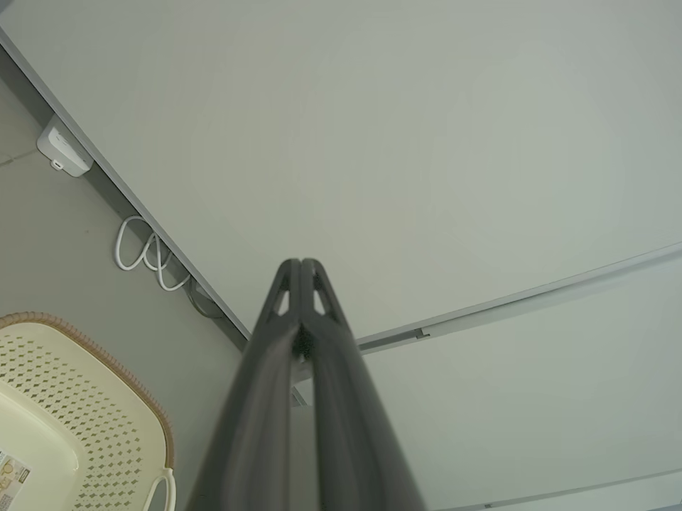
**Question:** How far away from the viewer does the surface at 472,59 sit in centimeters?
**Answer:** About 55.1 cm.

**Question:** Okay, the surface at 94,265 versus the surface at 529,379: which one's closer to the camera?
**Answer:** The surface at 94,265.

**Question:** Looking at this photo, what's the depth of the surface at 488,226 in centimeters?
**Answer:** About 73.7 cm.

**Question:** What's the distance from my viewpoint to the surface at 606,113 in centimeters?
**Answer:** About 61.3 cm.

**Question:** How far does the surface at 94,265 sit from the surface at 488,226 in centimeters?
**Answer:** About 77.2 cm.

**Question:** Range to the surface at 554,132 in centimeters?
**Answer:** About 62.8 cm.

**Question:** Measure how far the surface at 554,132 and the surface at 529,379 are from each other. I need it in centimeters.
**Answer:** About 71.1 cm.

